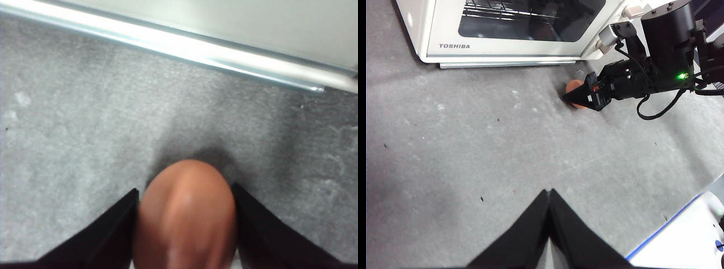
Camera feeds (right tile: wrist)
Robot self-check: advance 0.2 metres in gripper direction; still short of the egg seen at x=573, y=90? yes
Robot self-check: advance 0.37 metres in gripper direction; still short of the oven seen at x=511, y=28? no
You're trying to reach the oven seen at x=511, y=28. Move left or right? left
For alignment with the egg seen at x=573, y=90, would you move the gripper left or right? right
